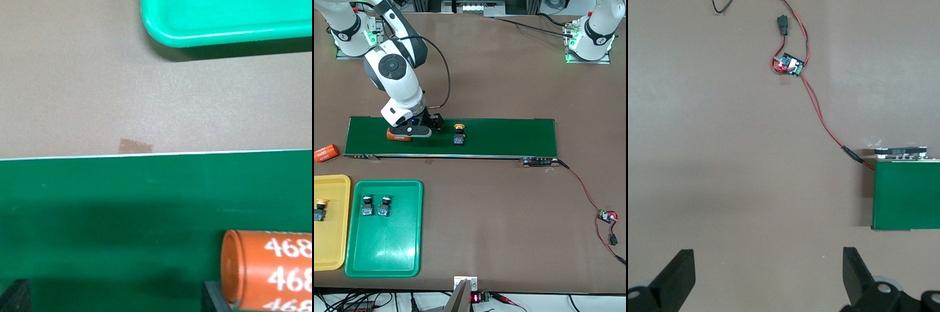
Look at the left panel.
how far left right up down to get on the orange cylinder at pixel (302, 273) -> Adjust 9.7cm to the right and 1.3cm up.
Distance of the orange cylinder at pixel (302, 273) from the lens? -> Looks like 15.1cm.
